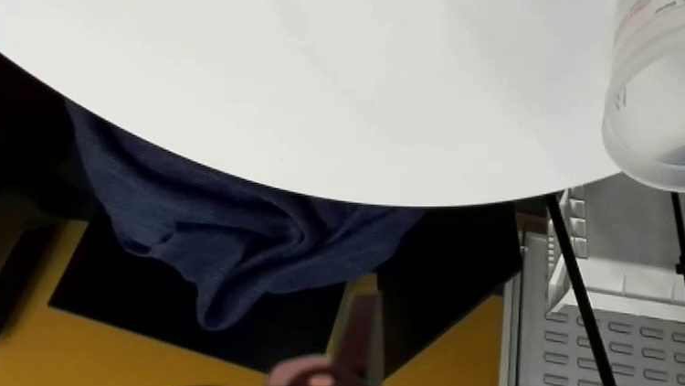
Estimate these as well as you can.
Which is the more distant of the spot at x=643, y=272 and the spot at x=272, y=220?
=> The spot at x=643, y=272
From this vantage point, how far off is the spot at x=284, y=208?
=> 70.6 centimeters
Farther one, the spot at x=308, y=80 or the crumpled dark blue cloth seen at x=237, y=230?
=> The crumpled dark blue cloth seen at x=237, y=230
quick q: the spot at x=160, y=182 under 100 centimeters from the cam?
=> Yes
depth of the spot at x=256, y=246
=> 79.1 centimeters
